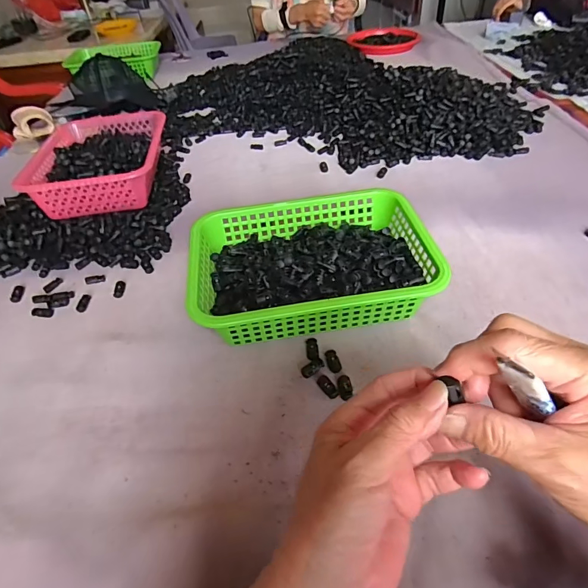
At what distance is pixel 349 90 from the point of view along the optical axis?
1.005 meters

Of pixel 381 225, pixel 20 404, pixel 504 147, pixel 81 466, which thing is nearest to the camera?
pixel 81 466

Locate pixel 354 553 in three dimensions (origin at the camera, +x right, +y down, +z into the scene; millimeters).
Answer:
(27, 116, 184)

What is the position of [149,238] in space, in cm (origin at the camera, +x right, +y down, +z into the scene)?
(-23.6, -9.1, 67.1)

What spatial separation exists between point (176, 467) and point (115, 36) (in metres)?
2.741

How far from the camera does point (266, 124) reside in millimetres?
1015

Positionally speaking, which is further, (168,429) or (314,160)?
(314,160)

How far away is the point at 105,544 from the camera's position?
34.7cm

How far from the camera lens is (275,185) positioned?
821 mm

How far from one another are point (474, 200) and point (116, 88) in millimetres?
1026

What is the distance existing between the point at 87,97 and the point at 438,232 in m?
1.060

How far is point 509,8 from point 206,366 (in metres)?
2.091

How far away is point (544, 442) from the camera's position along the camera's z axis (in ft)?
0.621

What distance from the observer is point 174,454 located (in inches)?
16.48

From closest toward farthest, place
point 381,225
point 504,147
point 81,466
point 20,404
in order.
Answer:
point 81,466 → point 20,404 → point 381,225 → point 504,147

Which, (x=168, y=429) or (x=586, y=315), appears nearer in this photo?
(x=168, y=429)

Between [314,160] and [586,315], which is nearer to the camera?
[586,315]

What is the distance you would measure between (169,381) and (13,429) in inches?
6.43

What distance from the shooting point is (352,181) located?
2.614ft

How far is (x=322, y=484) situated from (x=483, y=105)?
3.180ft

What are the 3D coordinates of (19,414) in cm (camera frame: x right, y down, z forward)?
(-30.4, 13.4, 45.4)

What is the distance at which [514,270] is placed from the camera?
0.573m

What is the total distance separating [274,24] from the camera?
5.322 ft
